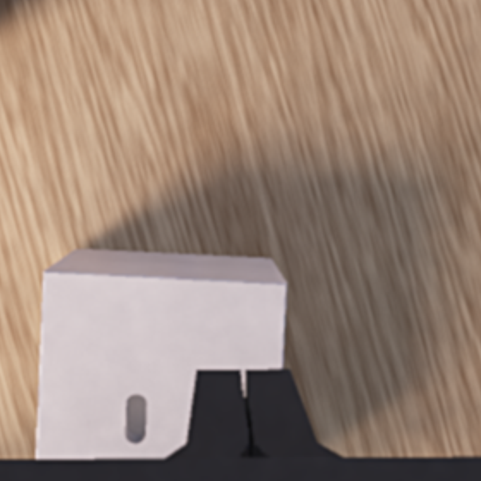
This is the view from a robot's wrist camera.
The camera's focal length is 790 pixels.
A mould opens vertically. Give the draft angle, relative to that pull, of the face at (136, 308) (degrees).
90
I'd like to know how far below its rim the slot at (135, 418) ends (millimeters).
8
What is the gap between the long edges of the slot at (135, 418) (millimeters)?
7
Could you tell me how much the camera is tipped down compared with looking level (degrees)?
83
